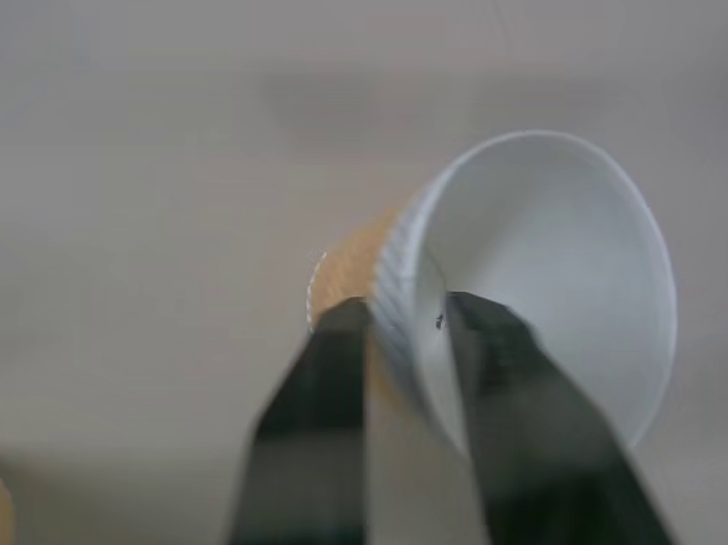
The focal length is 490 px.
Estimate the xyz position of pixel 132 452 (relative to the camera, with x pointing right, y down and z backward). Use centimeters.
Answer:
(-7.3, 5.6, -15.3)

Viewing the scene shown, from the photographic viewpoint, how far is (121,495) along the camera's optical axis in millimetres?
151

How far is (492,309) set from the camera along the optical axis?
8.5cm

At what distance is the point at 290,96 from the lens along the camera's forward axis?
0.590 feet

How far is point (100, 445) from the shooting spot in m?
0.149

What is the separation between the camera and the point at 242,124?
172 mm

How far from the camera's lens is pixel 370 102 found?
19.3cm

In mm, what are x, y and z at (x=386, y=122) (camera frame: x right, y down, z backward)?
(9, -60, -196)

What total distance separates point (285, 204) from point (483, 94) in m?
0.106

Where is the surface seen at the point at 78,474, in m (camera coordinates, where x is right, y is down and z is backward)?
(-0.086, 0.061, -0.146)

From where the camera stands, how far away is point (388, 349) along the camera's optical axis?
89mm

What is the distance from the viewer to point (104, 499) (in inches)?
5.85

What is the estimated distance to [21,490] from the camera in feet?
0.460

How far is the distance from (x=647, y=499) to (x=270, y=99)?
0.162m
